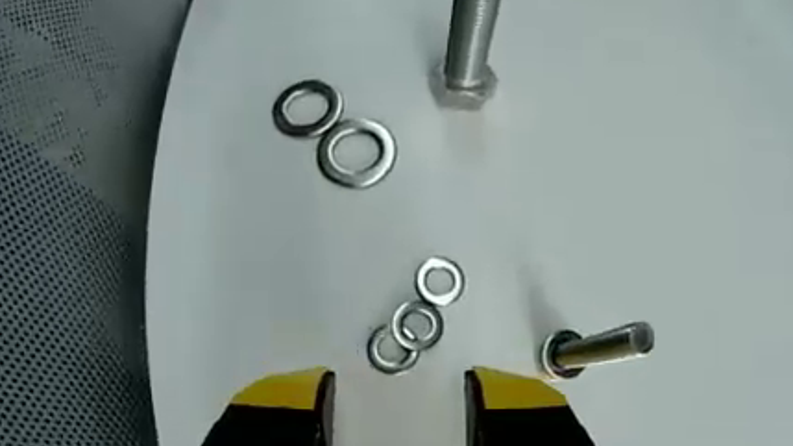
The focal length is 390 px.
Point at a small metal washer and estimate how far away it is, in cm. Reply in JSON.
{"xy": [439, 265], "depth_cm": 15.5}
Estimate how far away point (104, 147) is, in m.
0.177
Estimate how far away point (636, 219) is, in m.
0.160
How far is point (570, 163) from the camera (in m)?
0.174
